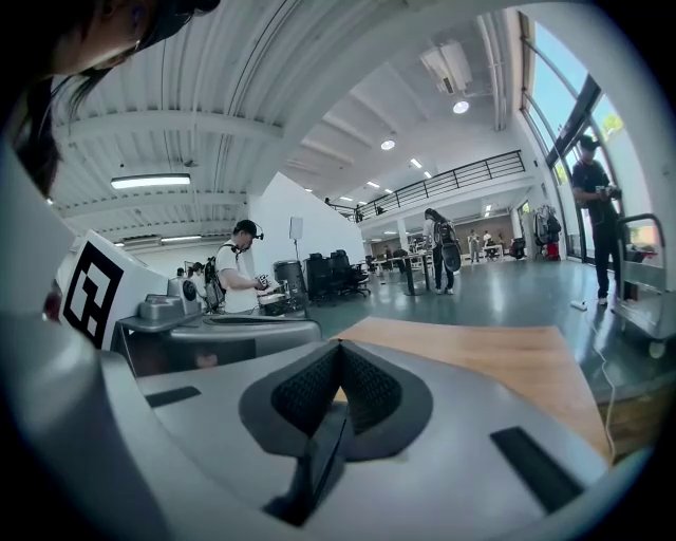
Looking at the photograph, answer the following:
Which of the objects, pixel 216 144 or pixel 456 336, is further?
pixel 216 144

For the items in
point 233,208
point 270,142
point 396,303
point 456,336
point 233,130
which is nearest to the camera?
point 456,336

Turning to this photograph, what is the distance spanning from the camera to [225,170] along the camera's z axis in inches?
83.70

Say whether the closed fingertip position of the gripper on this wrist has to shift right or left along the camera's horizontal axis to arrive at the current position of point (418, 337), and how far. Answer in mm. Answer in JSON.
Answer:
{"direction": "right", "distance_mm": 363}

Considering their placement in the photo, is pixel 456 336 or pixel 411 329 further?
pixel 411 329

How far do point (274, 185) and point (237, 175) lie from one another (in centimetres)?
108.9

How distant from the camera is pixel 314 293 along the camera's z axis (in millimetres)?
3720

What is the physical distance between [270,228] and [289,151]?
6.028ft

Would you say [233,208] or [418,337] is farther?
[233,208]

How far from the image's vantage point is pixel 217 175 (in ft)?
7.16

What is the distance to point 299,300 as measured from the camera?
5.783 feet

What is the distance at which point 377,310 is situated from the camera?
2.62 meters

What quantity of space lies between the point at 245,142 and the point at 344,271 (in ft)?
10.46

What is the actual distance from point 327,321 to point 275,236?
7.138ft

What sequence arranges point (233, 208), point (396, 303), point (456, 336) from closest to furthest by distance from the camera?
point (456, 336) → point (396, 303) → point (233, 208)

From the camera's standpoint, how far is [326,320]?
2.51 m

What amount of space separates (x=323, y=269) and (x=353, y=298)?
989 millimetres

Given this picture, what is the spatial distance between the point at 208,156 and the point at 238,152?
465 millimetres

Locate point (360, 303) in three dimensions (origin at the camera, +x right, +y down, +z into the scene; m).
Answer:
(0.397, 0.789, 3.129)

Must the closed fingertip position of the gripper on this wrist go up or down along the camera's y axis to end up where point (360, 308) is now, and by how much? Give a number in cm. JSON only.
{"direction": "down", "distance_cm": 75.7}

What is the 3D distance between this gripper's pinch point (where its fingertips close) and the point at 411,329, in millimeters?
792

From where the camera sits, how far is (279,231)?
135.71 inches

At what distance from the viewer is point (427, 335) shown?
0.65 metres

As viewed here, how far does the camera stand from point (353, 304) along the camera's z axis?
315.9 centimetres

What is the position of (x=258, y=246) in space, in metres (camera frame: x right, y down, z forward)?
(-1.673, -0.360, 3.002)

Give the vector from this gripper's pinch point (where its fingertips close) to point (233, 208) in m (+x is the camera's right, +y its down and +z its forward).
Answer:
(-2.812, -1.524, 3.509)

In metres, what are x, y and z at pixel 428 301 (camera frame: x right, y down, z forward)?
(1.494, 0.637, 2.492)
